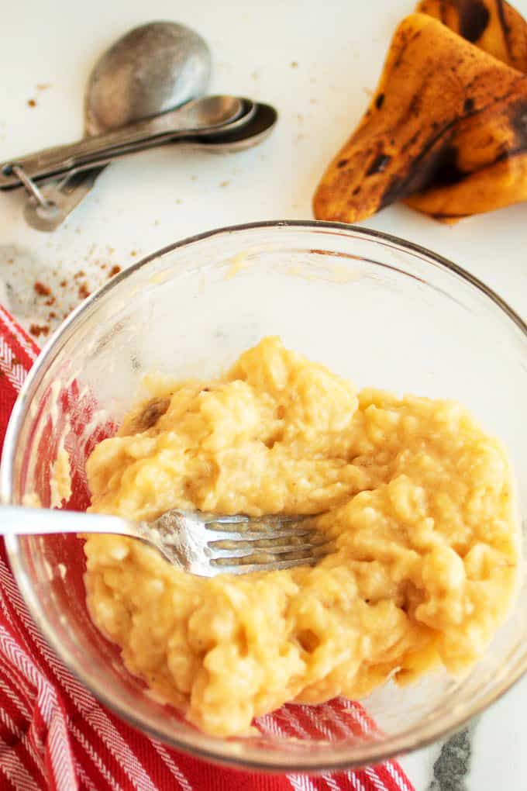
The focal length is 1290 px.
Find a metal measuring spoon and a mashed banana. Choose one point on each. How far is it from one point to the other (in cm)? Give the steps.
Metal measuring spoon: pixel (129, 98), depth ≈ 52.7 cm
Mashed banana: pixel (370, 509), depth ≈ 39.9 cm
Gap in the image plane ≈ 17.9 cm
Depth gap = 52.7 - 39.9 = 12.8 cm
Distance = √(gap in the image plane² + depth gap²) = √(17.9² + 12.8²) = 22.0 cm
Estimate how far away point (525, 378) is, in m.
0.445
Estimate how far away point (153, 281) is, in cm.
45.9
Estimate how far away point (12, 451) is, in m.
0.420
